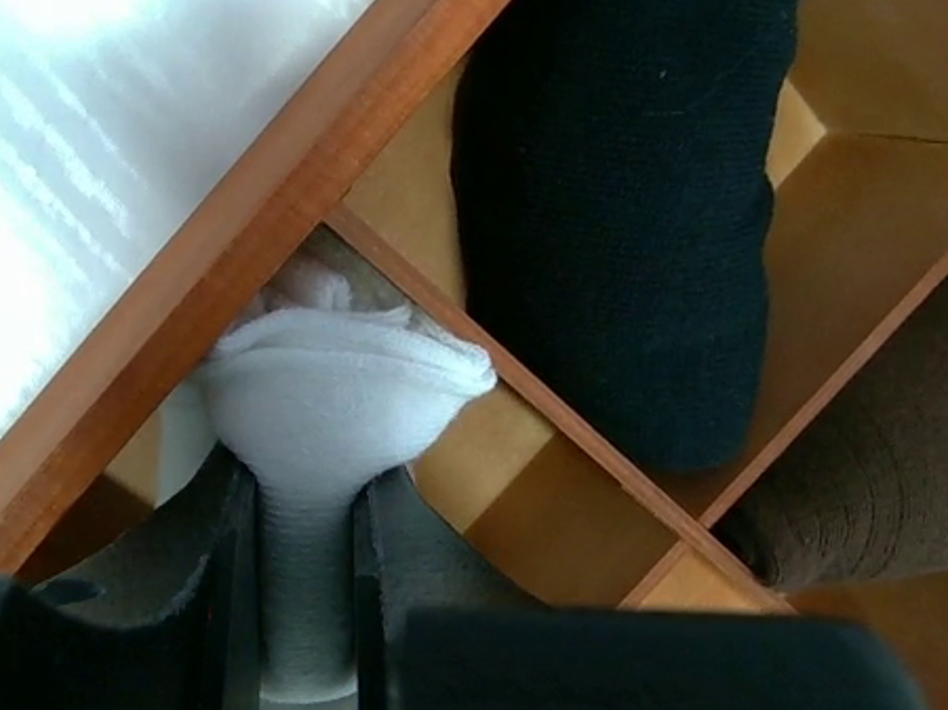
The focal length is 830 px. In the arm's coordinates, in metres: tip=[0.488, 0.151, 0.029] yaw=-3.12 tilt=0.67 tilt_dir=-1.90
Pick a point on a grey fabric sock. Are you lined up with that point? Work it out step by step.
Grey fabric sock: pixel (906, 483)
Where the gripper would land if lowered vertically: (304, 413)
Offset right in the image ≈ 0.097 m
Offset up in the image ≈ -0.004 m
Image right, in the arm's axes = (cos(yaw), sin(yaw)) = (cos(-3.12), sin(-3.12)) = (-1.000, -0.022)
Image up, in the arm's axes = (-sin(yaw), cos(yaw)) = (0.022, -1.000)
Move = offset right × image right + offset up × image up = 0.097 × (-1.000, -0.022) + (-0.004) × (0.022, -1.000) = (-0.097, 0.002) m
Goal = tip + move = (0.488, 0.151) + (-0.097, 0.002) = (0.391, 0.153) m
Distance to move = √((-0.097)² + 0.002²) = 0.097 m
Lined up (within 0.02 m)? 0.097 ≥ 0.02, so no
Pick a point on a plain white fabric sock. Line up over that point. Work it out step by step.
Plain white fabric sock: pixel (336, 384)
Where the gripper would land if lowered vertically: (304, 413)
Offset right in the image ≈ -0.006 m (as if seen from straight overhead; perspective puts the point's pixel right of the landing spot)
Offset up in the image ≈ 0.021 m
Image right, in the arm's axes = (cos(yaw), sin(yaw)) = (cos(-3.12), sin(-3.12)) = (-1.000, -0.022)
Image up, in the arm's axes = (-sin(yaw), cos(yaw)) = (0.022, -1.000)
Move = offset right × image right + offset up × image up = -0.006 × (-1.000, -0.022) + 0.021 × (0.022, -1.000) = (0.006, -0.021) m
Goal = tip + move = (0.488, 0.151) + (0.006, -0.021) = (0.494, 0.130) m
Distance to move = √(0.006² + (-0.021)²) = 0.022 m
Already lined up (within 0.02 m)? 0.022 ≥ 0.02, so no
